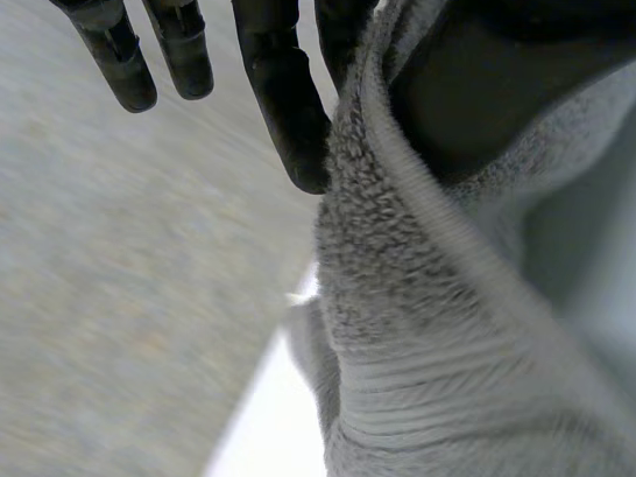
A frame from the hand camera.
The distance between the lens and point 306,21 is 69 cm.
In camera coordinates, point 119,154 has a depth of 60 cm.
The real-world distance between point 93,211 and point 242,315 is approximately 24 cm.
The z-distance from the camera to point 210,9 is 64 cm.
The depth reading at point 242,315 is 65 cm.
